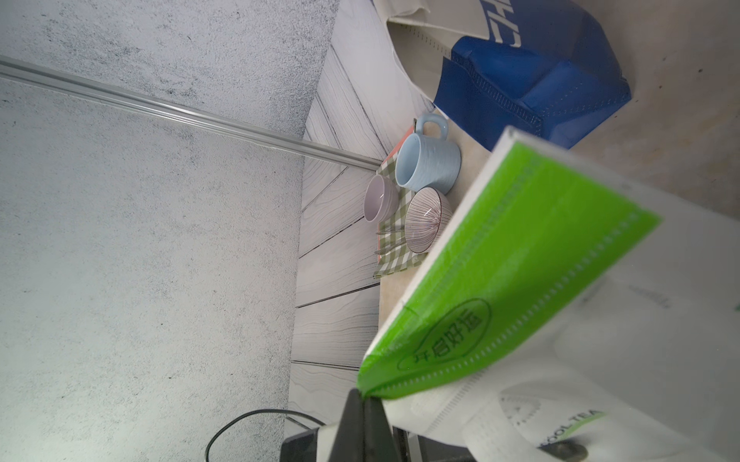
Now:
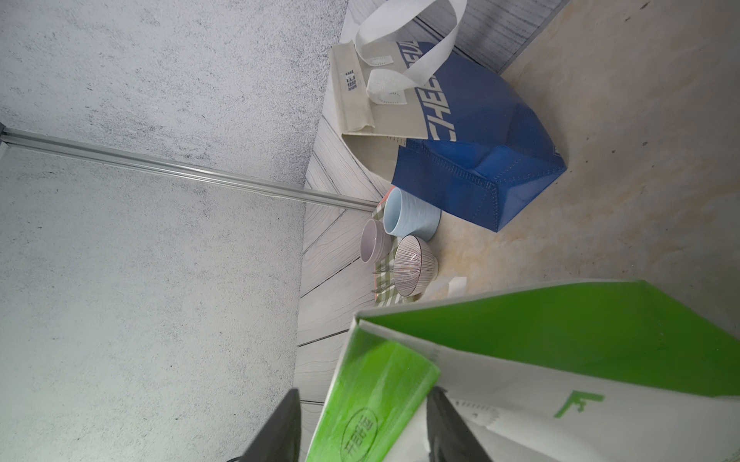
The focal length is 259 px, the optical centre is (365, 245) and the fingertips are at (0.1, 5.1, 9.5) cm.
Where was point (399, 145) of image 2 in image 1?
[443, 56]
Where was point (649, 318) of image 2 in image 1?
out of view
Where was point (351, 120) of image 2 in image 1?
[399, 5]
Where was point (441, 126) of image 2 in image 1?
[503, 25]
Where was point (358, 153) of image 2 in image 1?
[402, 54]
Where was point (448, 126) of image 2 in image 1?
[512, 27]
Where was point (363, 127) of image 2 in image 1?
[416, 10]
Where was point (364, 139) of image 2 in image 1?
[408, 37]
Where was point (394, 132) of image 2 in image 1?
[450, 25]
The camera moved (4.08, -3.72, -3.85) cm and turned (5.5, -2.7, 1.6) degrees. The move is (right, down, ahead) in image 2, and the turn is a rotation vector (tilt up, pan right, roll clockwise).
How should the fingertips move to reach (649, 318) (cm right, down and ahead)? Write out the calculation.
Match in image 1: out of view, so can't triangulate
Depth by eye ≈ 17.6 cm
Right of the camera ≈ 19.4 cm
Down from the camera ≈ 4.6 cm
From the fingertips = (right, down, depth) − fingertips = (19.4, 4.6, 17.6) − (0.1, 5.1, 9.5) = (19.3, -0.5, 8.1) cm
Would the fingertips close on that exact spot? no
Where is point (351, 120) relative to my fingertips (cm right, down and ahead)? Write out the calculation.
Match in image 1: (399, 5)
Lens distortion: small
Corrected for the turn = (399, 5) rotated by (-5.5, 2.7, -1.6) degrees = (402, 45)
Disparity in y = 45 − 120 = -75 px
Pixels from centre = 45 − 245 = -200 px
Depth = (focal length × move down − pixels from centre × move ahead) ÷ disparity = (259 × (-3.72) − (-200) × (-3.85)) ÷ (-75) = (-963.48 − 770) ÷ (-75) = -1733.48 ÷ (-75) = 23.1 cm
Right of the camera ≈ -1.3 cm
Down from the camera ≈ -10.4 cm
From the fingertips = (right, down, depth) − fingertips = (-1.3, -10.4, 23.1) − (0.1, 5.1, 9.5) = (-1.4, -15.5, 13.6) cm
Would the fingertips close on that exact spot? no
